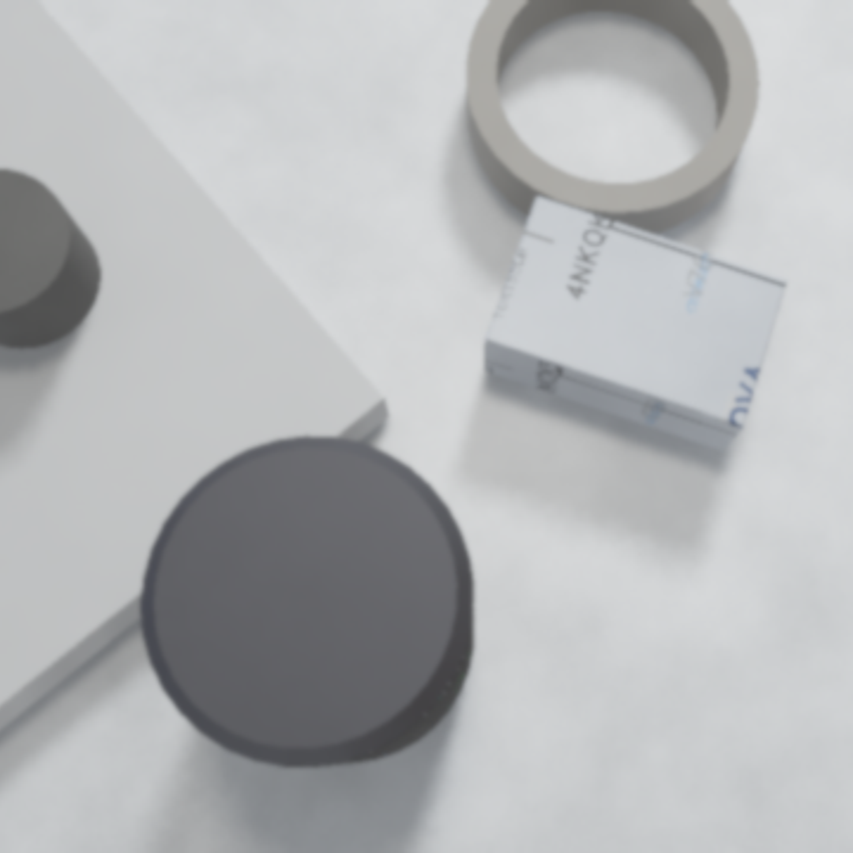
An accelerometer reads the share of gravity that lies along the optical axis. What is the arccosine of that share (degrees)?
About 14°
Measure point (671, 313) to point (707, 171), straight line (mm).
About 53 mm
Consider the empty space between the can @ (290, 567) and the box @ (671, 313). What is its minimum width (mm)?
About 56 mm
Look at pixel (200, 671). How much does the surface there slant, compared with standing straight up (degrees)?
About 90°
